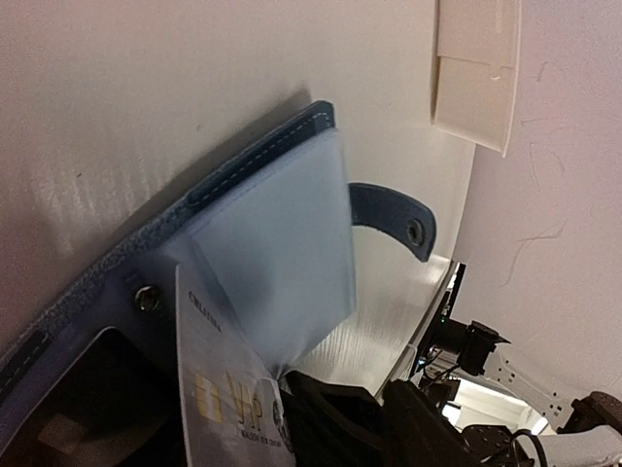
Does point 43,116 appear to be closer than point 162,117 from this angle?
Yes

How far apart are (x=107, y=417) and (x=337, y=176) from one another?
0.10 m

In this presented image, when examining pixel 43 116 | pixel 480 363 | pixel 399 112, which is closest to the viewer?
pixel 43 116

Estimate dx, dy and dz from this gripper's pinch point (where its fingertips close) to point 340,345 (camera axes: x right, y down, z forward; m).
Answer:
(0.025, 0.023, 0.112)

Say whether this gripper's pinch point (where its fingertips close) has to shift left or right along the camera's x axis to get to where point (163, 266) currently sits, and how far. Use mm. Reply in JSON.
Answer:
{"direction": "left", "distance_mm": 32}

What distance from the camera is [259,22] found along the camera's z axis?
3.08 inches

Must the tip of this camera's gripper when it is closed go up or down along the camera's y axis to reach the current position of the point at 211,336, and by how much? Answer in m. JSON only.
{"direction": "up", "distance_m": 0.027}

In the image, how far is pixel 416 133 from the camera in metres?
0.21

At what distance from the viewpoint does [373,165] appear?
0.17 meters

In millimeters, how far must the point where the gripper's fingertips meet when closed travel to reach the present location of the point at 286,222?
55

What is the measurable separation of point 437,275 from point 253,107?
1.693ft

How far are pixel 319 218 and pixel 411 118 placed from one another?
0.416 ft

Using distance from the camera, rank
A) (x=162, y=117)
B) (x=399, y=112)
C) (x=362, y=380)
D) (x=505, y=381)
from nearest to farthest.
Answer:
(x=162, y=117)
(x=399, y=112)
(x=362, y=380)
(x=505, y=381)

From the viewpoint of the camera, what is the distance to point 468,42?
197mm

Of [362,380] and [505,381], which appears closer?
[362,380]

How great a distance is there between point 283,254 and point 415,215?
50 millimetres

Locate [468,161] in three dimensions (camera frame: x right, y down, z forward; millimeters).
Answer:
(280, -110, 502)

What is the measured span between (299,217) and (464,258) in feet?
2.27

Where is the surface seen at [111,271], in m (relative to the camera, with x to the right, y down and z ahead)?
(-0.041, 0.009, 0.063)

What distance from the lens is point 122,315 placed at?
0.218 feet

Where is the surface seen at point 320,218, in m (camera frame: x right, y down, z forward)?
(0.006, -0.003, 0.113)

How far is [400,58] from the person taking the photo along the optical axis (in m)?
0.16

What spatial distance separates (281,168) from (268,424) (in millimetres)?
75

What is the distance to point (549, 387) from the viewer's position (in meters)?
0.35

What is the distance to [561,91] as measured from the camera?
0.45 m

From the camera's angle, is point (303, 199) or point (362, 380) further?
point (362, 380)

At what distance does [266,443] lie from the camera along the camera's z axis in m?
0.08
